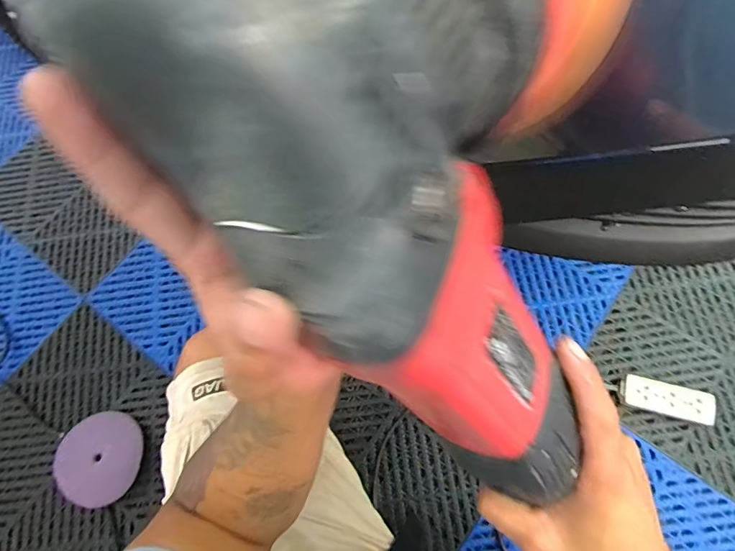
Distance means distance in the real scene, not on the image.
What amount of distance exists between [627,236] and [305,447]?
0.285 metres

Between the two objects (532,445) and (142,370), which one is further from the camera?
(142,370)

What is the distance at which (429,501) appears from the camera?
740 mm

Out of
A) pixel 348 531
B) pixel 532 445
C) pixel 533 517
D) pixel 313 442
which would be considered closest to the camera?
pixel 532 445

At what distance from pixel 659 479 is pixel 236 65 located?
880 mm

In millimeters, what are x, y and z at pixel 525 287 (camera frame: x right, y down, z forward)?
(289, 22, 838)

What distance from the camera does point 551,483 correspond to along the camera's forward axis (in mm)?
226

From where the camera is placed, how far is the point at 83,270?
951 mm

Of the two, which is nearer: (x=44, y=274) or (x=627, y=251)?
(x=627, y=251)

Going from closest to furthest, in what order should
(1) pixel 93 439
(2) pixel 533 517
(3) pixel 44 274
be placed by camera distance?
(2) pixel 533 517 → (1) pixel 93 439 → (3) pixel 44 274

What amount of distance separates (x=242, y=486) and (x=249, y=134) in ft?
0.893

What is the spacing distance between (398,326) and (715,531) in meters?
0.856

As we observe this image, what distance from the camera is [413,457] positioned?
76.5 centimetres

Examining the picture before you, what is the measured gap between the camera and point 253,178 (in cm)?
11.1

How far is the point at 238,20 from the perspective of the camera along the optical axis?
0.298 feet

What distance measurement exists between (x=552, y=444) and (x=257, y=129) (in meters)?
0.196

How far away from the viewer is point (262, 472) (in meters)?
0.299

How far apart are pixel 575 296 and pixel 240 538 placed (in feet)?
2.297

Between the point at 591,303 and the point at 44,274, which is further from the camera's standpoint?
the point at 44,274

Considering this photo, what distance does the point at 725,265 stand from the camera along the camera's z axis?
2.727 ft

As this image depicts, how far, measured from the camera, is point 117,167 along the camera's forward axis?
0.434 ft

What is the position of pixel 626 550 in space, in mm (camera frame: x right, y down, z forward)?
(135, 143, 238)

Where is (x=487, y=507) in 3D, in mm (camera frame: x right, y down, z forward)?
(69, 133, 263)
